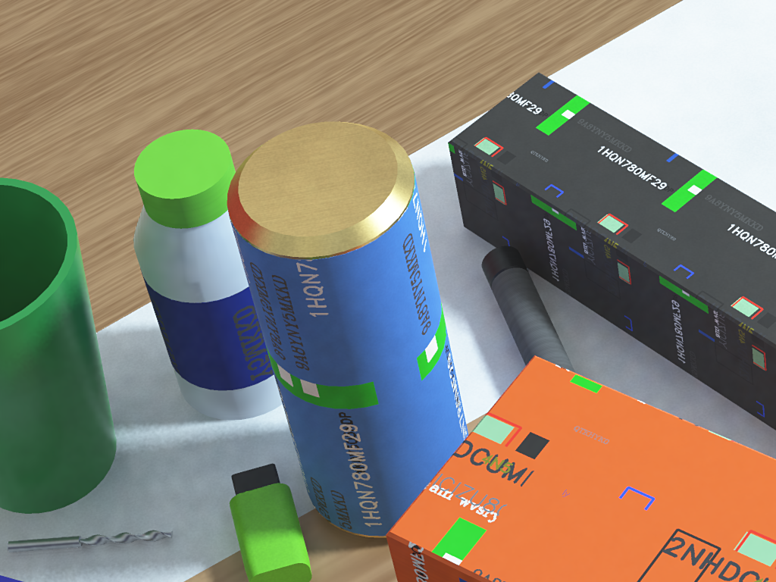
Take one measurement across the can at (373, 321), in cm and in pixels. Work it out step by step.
Actual size ≈ 5.2 cm
Edges: (267, 352), (441, 303)
Size in pixels = √((441 − 267)² + (352 − 303)²) = 181 px
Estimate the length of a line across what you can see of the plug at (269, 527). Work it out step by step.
Actual size ≈ 1.9 cm
Edges: (237, 535), (298, 520)
Size in pixels = √((298 − 237)² + (535 − 520)²) = 63 px
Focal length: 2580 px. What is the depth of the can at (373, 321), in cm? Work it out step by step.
Distance = focal length × actual size ÷ size in pixels = 2580 × 5.2 ÷ 181 = 74.1 cm
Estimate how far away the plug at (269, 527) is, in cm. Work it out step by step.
Distance = focal length × actual size ÷ size in pixels = 2580 × 1.9 ÷ 63 = 77.8 cm
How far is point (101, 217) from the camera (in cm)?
202.8
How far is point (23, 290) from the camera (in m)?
0.82
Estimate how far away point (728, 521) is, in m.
0.57
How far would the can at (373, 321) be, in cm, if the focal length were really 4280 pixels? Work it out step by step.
Distance = focal length × actual size ÷ size in pixels = 4280 × 5.2 ÷ 181 = 123.0 cm
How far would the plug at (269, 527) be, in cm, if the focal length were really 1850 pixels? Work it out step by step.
Distance = focal length × actual size ÷ size in pixels = 1850 × 1.9 ÷ 63 = 55.8 cm
